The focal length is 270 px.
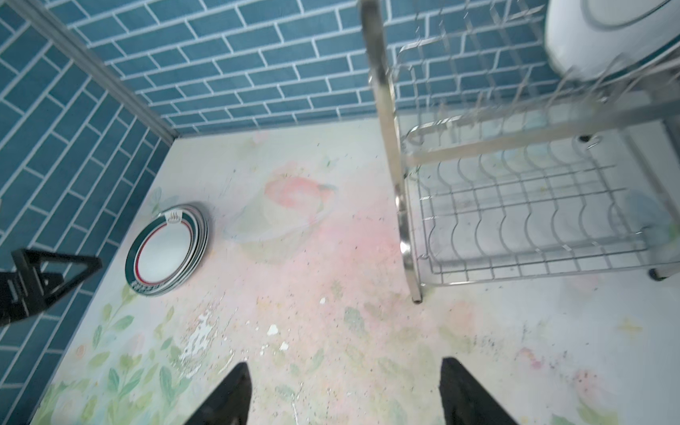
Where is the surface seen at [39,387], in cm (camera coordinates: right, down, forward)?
(-64.7, 35.0, 56.9)

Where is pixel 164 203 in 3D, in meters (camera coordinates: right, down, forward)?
(-0.463, -0.022, 0.708)

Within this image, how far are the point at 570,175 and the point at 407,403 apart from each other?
43.1 centimetres

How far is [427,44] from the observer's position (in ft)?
1.684

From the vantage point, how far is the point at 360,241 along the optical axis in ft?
1.656

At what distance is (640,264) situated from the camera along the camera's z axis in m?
0.372

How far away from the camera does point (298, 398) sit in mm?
410

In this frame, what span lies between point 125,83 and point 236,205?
0.445 metres

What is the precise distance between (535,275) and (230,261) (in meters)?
0.546

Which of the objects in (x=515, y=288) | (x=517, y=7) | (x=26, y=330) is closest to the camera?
(x=515, y=288)

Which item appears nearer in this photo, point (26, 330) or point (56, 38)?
point (26, 330)

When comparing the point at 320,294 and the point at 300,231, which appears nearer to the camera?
the point at 320,294

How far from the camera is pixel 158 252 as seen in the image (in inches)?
23.70

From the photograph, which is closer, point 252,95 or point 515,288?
point 515,288

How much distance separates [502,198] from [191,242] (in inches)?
24.36

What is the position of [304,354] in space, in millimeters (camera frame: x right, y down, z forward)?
(-58, 217, 437)

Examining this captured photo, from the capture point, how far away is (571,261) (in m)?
0.397

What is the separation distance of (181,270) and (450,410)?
594mm

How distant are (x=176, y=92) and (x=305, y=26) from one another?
404mm

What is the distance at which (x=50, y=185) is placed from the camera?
592 millimetres

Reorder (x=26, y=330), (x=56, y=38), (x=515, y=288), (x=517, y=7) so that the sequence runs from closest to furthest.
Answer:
1. (x=515, y=288)
2. (x=517, y=7)
3. (x=26, y=330)
4. (x=56, y=38)

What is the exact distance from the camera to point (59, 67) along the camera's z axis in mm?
605

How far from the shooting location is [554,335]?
362 mm
